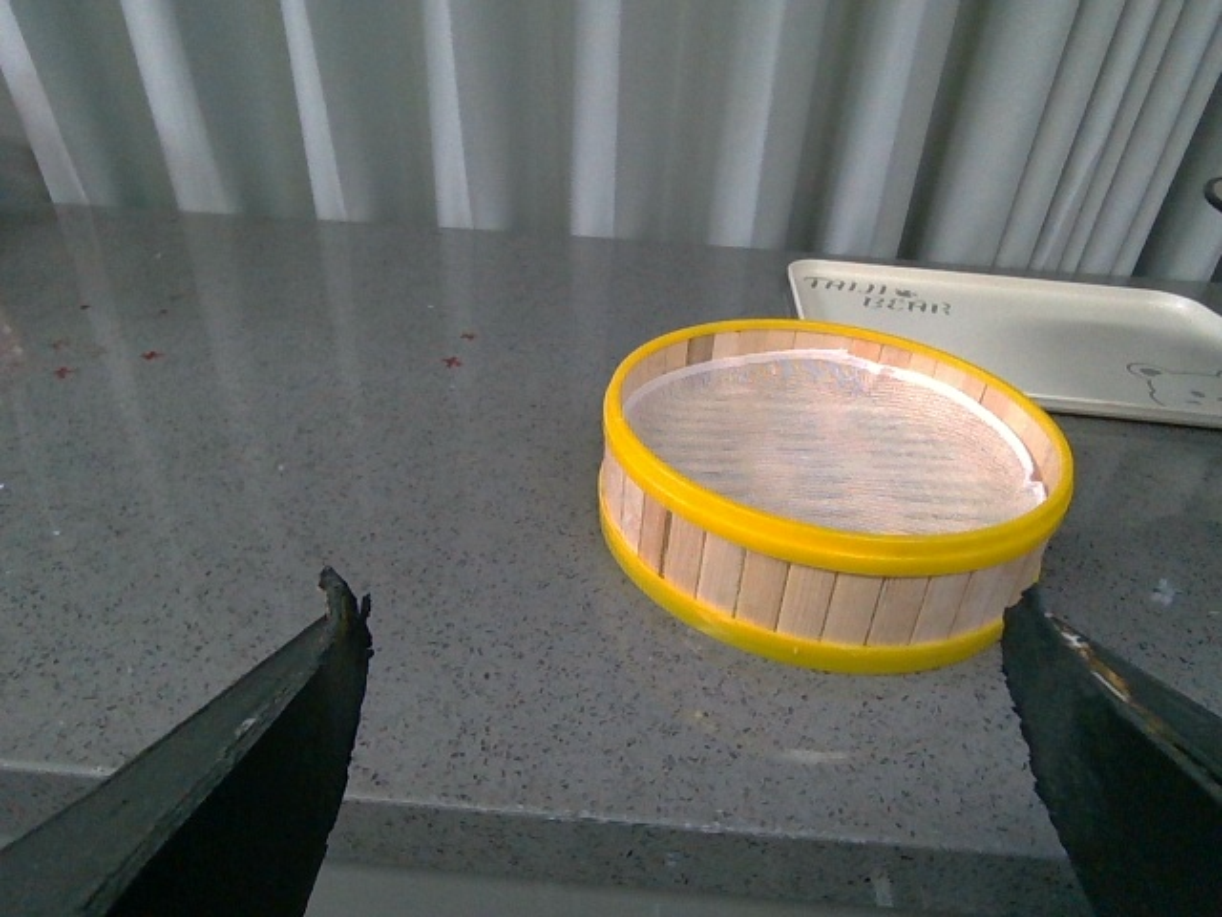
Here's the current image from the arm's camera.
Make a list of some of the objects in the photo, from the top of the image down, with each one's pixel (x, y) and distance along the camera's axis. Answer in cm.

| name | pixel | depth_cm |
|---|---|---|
| white rectangular tray | [1121, 352] | 62.6 |
| yellow rimmed wooden basket | [778, 587] | 29.7 |

